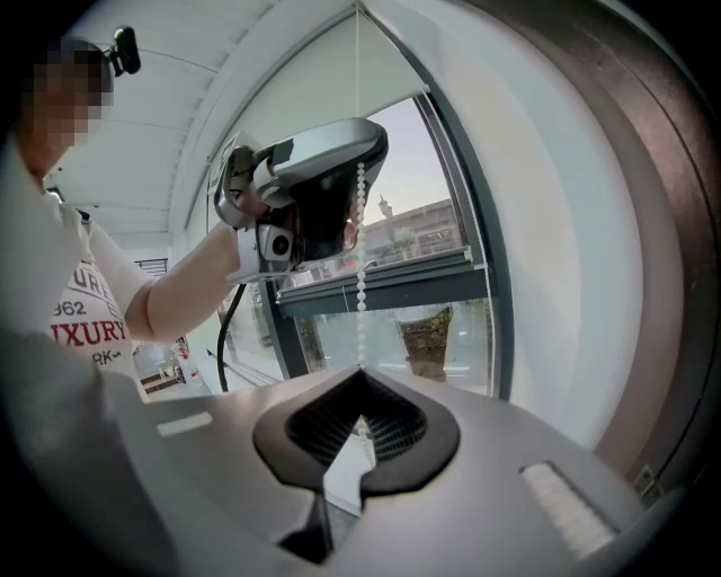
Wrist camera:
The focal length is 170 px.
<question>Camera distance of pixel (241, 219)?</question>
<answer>12 centimeters.</answer>
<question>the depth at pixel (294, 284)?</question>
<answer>69 centimeters.</answer>
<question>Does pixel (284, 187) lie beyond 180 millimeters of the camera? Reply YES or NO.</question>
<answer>NO.</answer>
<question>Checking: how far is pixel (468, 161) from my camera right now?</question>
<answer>30 centimeters.</answer>
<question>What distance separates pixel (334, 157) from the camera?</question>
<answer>9 centimeters.</answer>
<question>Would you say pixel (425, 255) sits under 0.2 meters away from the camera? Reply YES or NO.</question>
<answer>NO.</answer>
